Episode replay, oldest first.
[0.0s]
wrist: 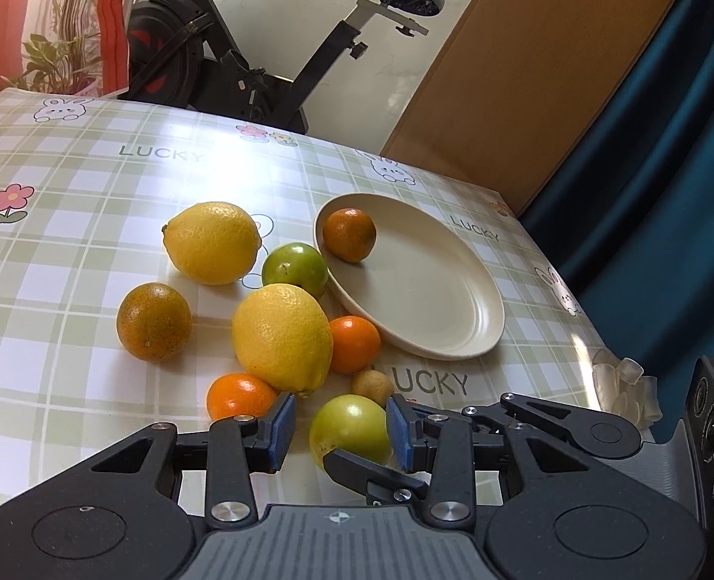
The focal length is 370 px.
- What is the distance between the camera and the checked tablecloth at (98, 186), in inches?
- 9.9 in
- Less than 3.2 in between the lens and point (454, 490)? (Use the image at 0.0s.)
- Yes
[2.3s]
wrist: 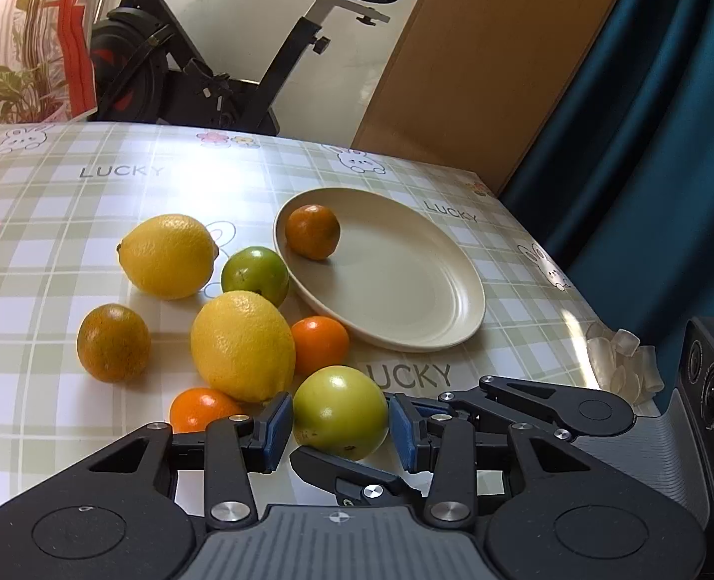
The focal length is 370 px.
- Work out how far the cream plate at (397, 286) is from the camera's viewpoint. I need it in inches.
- 12.6 in
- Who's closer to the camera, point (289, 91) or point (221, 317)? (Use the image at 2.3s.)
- Point (221, 317)
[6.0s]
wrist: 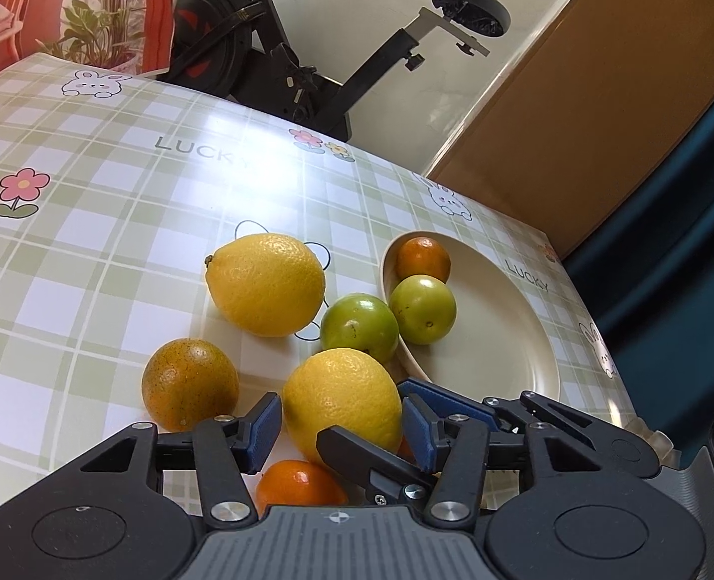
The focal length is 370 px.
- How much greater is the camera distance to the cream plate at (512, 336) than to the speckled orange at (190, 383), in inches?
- 7.9 in
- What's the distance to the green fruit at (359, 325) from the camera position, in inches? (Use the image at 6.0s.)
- 7.6 in
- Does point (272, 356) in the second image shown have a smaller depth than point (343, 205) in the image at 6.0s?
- Yes
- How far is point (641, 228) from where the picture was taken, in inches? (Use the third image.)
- 20.8 in
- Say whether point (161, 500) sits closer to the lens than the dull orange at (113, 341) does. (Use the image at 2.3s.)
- Yes
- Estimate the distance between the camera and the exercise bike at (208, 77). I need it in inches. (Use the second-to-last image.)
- 28.5 in
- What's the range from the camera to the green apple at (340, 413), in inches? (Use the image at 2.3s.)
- 5.4 in
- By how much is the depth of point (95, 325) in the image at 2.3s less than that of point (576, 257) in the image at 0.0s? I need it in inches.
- 18.2 in
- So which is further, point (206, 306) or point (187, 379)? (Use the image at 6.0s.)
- Point (206, 306)
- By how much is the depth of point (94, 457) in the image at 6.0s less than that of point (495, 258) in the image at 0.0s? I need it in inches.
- 15.6 in
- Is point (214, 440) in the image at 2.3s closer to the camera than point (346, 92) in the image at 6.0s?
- Yes
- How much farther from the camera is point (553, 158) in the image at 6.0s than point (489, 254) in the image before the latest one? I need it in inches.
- 4.8 in
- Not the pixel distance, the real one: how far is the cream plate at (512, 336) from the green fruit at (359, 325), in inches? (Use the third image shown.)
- 7.9 in
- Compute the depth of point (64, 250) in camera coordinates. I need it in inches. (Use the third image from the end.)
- 7.9 in
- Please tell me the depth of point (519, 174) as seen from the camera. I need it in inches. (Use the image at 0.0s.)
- 26.1 in
